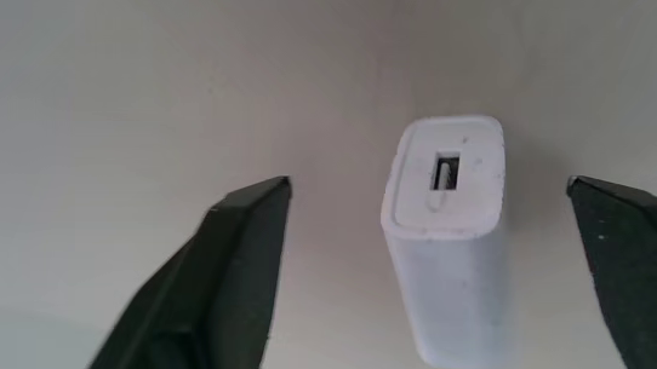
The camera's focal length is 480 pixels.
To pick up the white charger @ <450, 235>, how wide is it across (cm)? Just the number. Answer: 2.3
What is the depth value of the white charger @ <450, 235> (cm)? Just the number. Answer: 9.0
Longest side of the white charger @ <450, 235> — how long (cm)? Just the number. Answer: 6.2
